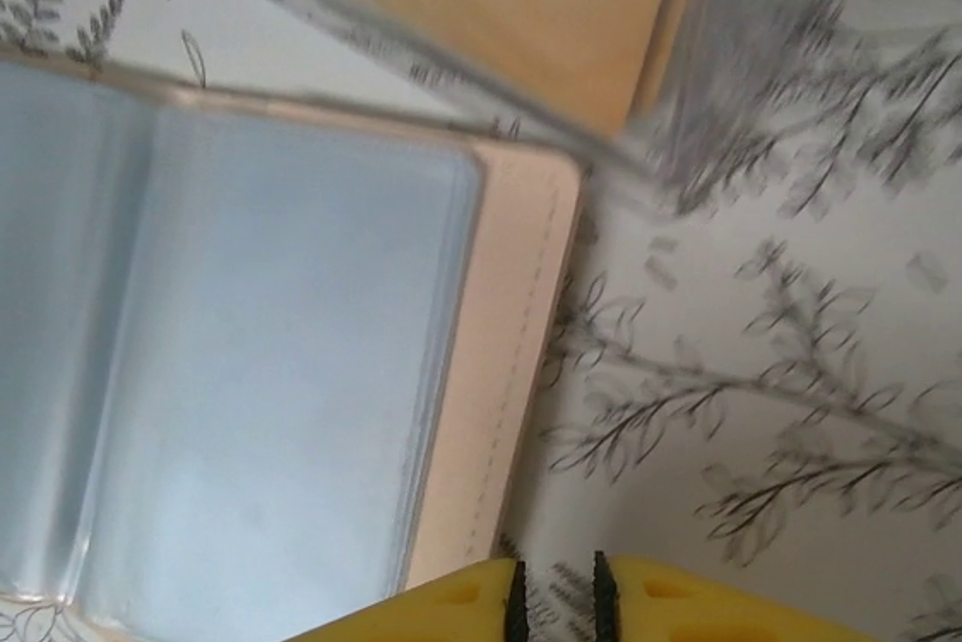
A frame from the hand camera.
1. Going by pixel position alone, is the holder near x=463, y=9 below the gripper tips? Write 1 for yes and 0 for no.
0
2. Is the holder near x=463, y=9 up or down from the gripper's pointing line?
up
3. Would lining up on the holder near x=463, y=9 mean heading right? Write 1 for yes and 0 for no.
0
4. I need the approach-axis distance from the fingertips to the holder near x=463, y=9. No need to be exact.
0.04m
